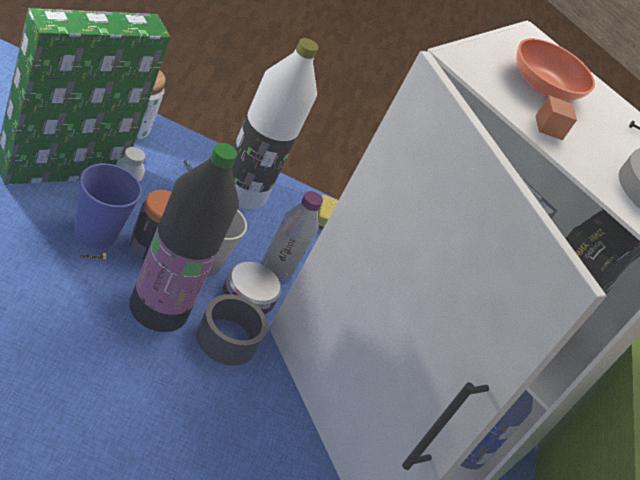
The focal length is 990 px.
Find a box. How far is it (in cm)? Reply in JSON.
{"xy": [78, 92], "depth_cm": 141.4}
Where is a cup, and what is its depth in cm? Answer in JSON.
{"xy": [101, 217], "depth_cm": 141.1}
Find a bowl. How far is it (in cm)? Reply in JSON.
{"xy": [553, 70], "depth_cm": 123.3}
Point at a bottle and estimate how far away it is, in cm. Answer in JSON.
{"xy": [293, 237], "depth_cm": 149.2}
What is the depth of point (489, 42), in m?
1.24
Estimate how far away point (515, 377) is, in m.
1.05
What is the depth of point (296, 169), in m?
3.04
